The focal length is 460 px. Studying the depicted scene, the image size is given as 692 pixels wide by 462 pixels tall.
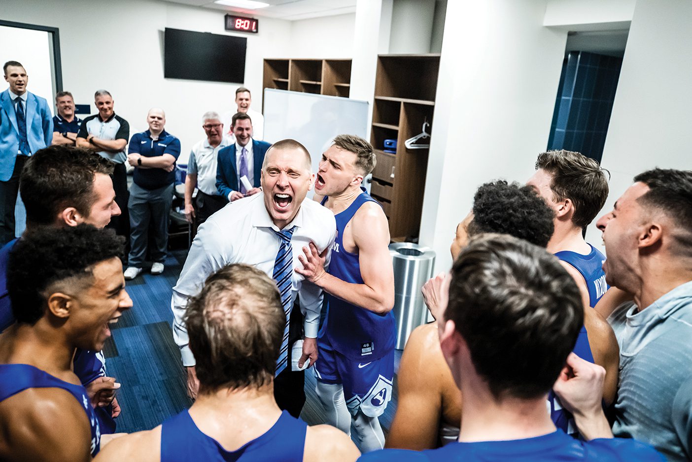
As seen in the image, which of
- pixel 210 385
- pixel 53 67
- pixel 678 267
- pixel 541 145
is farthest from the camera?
pixel 53 67

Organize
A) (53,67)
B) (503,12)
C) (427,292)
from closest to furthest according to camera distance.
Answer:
(427,292) → (503,12) → (53,67)

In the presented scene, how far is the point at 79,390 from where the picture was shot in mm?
1112

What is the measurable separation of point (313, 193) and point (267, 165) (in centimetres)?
278

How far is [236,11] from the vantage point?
748 centimetres

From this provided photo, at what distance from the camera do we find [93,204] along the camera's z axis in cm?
174

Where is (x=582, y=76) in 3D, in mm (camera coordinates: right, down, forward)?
(2082, -1359, 4023)

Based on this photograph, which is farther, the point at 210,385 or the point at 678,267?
the point at 678,267

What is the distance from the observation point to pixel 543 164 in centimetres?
211

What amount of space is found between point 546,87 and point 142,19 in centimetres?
611

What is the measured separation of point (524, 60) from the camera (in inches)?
142

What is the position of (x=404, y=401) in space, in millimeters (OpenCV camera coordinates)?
(144, 419, 1126)

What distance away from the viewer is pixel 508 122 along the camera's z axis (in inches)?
147

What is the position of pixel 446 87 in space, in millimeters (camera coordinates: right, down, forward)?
(772, -1096, 3504)

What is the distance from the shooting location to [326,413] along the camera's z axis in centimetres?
271

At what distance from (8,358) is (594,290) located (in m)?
1.97

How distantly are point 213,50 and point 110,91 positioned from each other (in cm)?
176

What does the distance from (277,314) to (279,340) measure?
0.06 metres

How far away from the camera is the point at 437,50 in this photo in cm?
475

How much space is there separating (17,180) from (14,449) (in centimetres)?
423

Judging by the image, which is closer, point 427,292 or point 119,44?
point 427,292

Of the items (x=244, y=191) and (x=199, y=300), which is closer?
(x=199, y=300)

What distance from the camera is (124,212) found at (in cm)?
459
